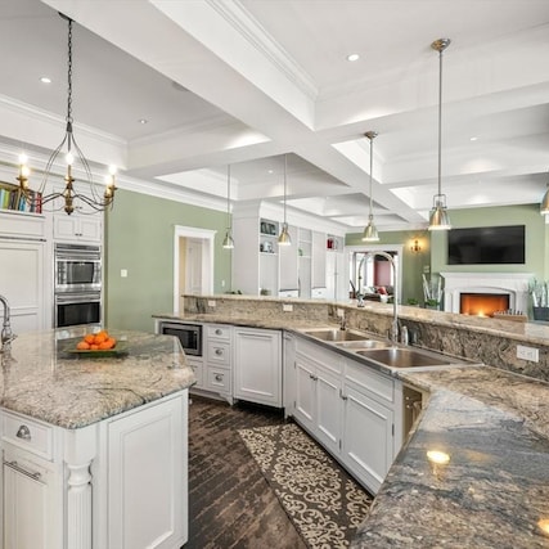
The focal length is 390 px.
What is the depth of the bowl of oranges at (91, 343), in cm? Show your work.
Edge pixels: (70, 350), (118, 350)
True size: about 27.6 cm
Apparent size = 118 - 70 = 48 px
Distance from the camera = focal length * true size / apparent size = 390 * 27.6 / 48 = 224.2 cm
